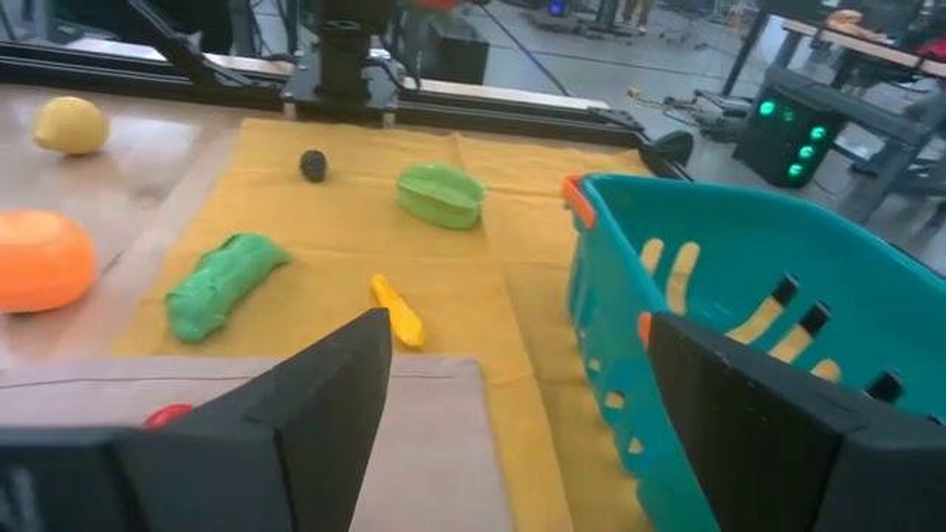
teleop here, will the bumpy green vegetable seen at (238, 265) fit between the pads at 10 millimetres open? Return a boolean.
False
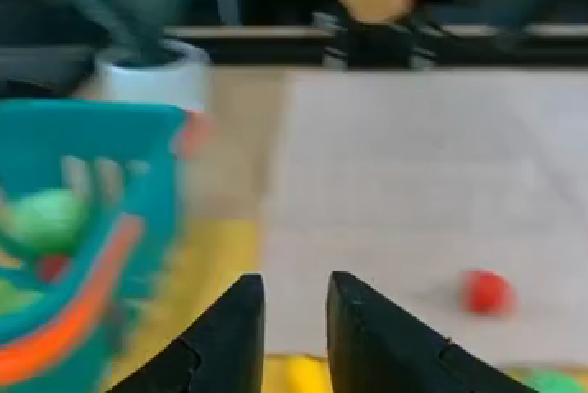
teleop here, will the small red toy seen at (490, 298) fit between the pads at 50 millimetres open? Return a boolean.
True
